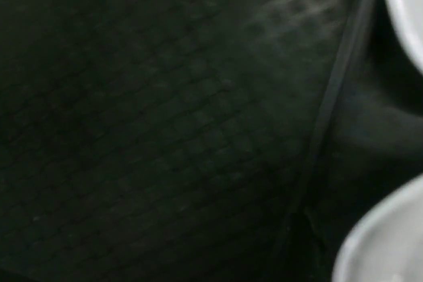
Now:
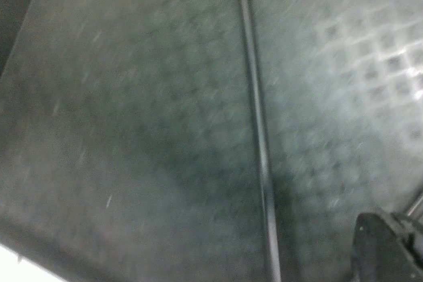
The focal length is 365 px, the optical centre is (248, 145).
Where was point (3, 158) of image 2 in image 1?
out of view
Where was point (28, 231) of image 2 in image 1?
out of view
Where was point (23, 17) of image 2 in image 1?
out of view
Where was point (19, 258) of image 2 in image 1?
out of view
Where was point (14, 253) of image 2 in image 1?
out of view
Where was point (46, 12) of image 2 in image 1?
out of view
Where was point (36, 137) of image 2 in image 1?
out of view
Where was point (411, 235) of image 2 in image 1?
on the gripper
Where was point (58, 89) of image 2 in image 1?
out of view
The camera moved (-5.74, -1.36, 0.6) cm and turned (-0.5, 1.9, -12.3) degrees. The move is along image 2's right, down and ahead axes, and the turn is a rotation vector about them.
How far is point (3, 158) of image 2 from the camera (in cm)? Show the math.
Match in image 1: out of view, so can't triangulate
Depth ~ 18.9 cm
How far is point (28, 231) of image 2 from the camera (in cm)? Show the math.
Match in image 1: out of view, so can't triangulate
Depth ~ 18.7 cm
